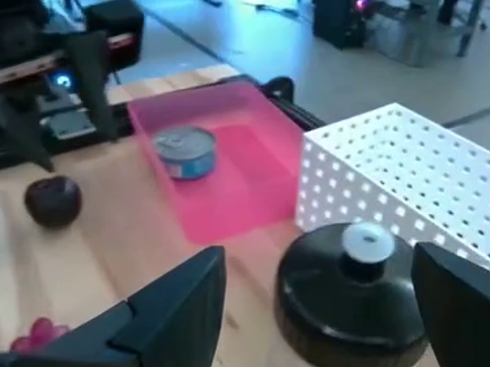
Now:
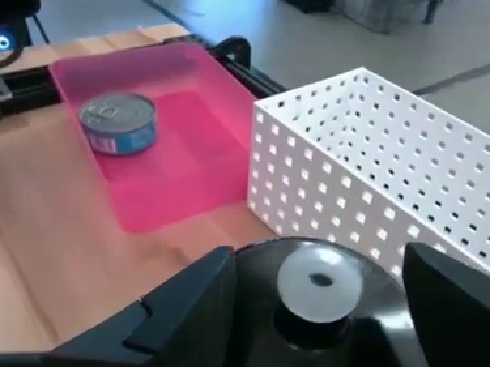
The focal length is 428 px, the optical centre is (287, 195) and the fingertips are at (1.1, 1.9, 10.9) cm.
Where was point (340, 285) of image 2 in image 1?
[380, 242]
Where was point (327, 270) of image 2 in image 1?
[373, 235]
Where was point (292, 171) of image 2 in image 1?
[335, 191]
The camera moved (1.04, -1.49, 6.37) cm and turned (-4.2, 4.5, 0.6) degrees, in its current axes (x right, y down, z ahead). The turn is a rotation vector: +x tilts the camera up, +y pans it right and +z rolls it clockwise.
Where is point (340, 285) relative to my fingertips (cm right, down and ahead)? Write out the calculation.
In image 1: (380, 242)
Lens distortion: small
Corrected for the turn = (380, 242) rotated by (4.2, -4.5, -0.6) degrees = (345, 209)
Parallax in y = 209 - 285 = -76 px
Pixels from centre = 209 - 195 = 14 px
Depth = (focal length · move down - pixels from centre · move ahead) / parallax = (428 · (-1.49) - 14 · 6.37) / (-76) = (-637.72 - 89.18) / (-76) = -726.9 / (-76) = 9.6 cm
Right of the camera = (x - centre x) · depth / focal length = (340 - 287) · 9.6 / 428 = 1.2 cm
Down from the camera = (y - centre y) · depth / focal length = (285 - 195) · 9.6 / 428 = 2.0 cm
From the fingertips = (right, down, depth) - fingertips = (1.2, 2.0, 9.6) - (1.1, 1.9, 10.9) = (0.1, 0.1, -1.3) cm
Between the fingers? yes
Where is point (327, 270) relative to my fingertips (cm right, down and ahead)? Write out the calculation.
In image 1: (373, 235)
Lens distortion: small
Corrected for the turn = (373, 235) rotated by (4.2, -4.5, -0.6) degrees = (338, 202)
Parallax in y = 202 - 270 = -68 px
Pixels from centre = 202 - 195 = 7 px
Depth = (focal length · move down - pixels from centre · move ahead) / parallax = (428 · (-1.49) - 7 · 6.37) / (-68) = (-637.72 - 44.59) / (-68) = -682.31 / (-68) = 10.0 cm
Right of the camera = (x - centre x) · depth / focal length = (327 - 287) · 10.0 / 428 = 0.9 cm
Down from the camera = (y - centre y) · depth / focal length = (270 - 195) · 10.0 / 428 = 1.8 cm
From the fingertips = (right, down, depth) - fingertips = (0.9, 1.8, 10.0) - (1.1, 1.9, 10.9) = (-0.2, -0.1, -0.9) cm
Between the fingers? yes
